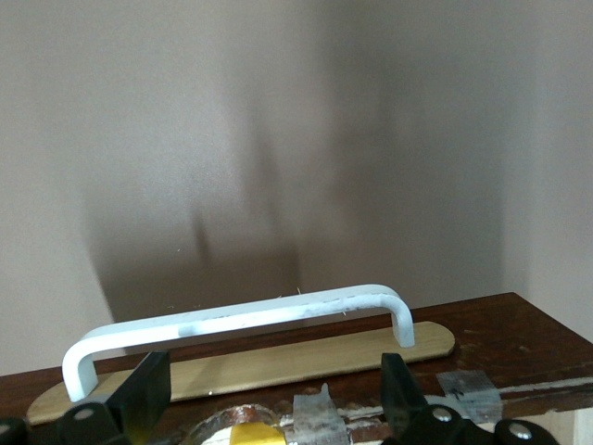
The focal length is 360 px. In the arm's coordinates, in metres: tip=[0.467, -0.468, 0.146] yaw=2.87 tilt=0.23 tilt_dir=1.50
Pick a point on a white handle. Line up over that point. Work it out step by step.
White handle: at (79, 373)
Where the gripper would land: (278, 244)
Error right in the picture ≈ -0.093 m
Error up in the picture ≈ -0.005 m
Picture right, in the arm's axes = (cos(yaw), sin(yaw)) = (cos(2.87), sin(2.87)) = (-0.963, 0.268)
Picture up, in the arm's axes = (-sin(yaw), cos(yaw)) = (-0.268, -0.963)
Move = error right * picture right + error up * picture up = -0.093 * (-0.963, 0.268) + (-0.005) * (-0.268, -0.963) = (0.091, -0.020) m
New position = tip + move = (0.467, -0.468) + (0.091, -0.020) = (0.558, -0.488) m
Distance to move = sqrt(0.091^2 + (-0.020)^2) = 0.093 m
Lined up to begin with (within 0.02 m)? 0.093 >= 0.02, so no
